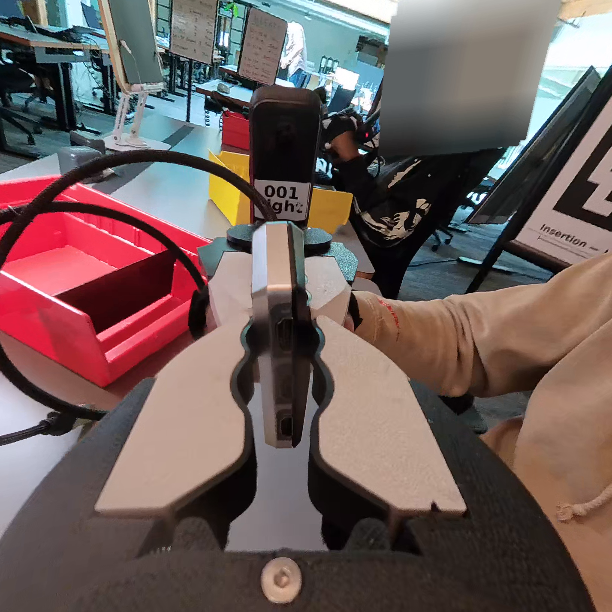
**Question:** What is the direct line distance between the switch at (282, 333) and the red bin at (50, 271)?
**Answer:** Approximately 50.4 centimeters.

**Question:** Estimate depth: the red bin at (50, 271).
**Answer:** Approximately 47.3 centimeters.

**Question:** Let me know the depth of the switch at (282, 333).
**Answer:** Approximately 11.9 centimeters.

**Question:** Please report the distance between the lens and pixel (424, 234).
**Answer:** Approximately 112.0 centimeters.

**Question:** In terms of distance from the camera, by what margin does pixel (176, 305) exceed pixel (417, 335)?
**Answer:** Approximately 7.8 centimeters.

**Question:** Now find how far pixel (610, 137) is from pixel (545, 248).
**Answer:** Approximately 17.5 centimeters.

